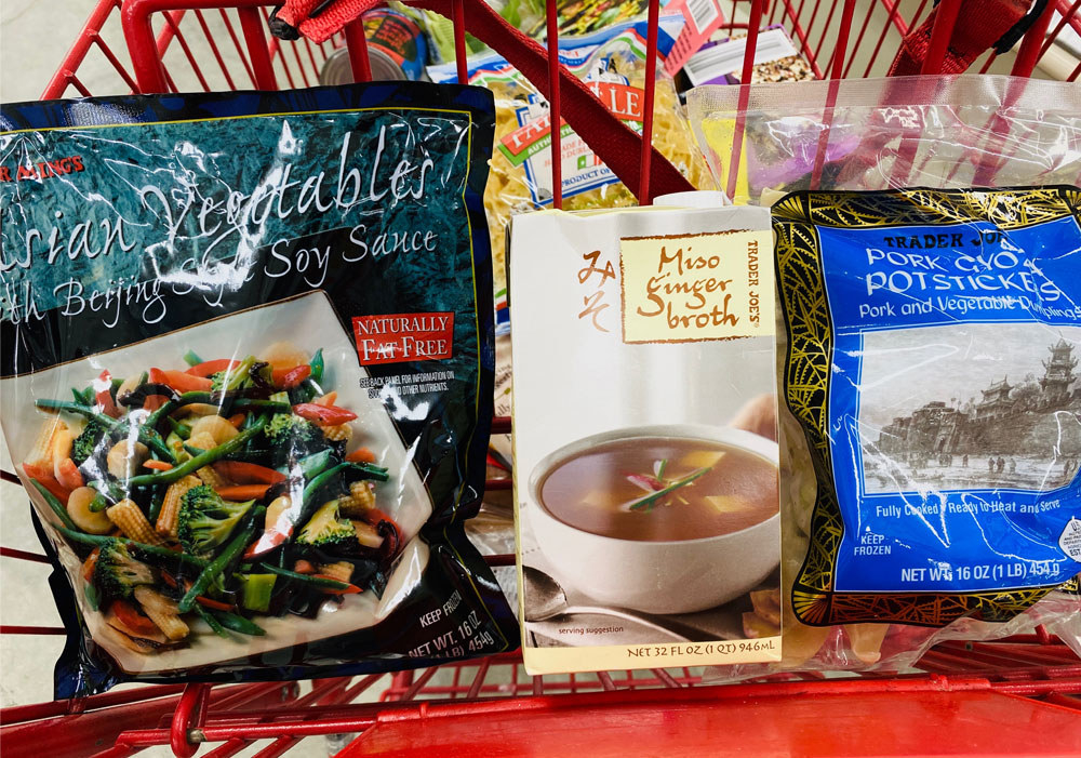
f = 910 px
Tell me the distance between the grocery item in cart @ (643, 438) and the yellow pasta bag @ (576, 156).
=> around 8.8 in
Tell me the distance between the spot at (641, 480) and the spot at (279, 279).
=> around 6.4 in
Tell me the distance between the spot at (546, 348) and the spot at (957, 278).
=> around 6.3 in
